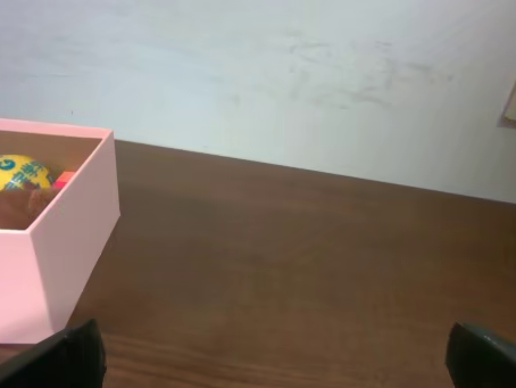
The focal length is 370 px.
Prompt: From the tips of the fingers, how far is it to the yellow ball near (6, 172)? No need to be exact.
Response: 0.36 meters

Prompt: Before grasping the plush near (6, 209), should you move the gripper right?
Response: no

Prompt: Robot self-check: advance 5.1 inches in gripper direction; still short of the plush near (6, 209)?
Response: yes

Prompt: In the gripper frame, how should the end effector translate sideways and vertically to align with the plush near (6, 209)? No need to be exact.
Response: 0.21 meters left, then 0.05 meters down

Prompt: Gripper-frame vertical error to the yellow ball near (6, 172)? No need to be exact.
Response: 0.04 meters down

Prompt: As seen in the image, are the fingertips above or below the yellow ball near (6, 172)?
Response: below

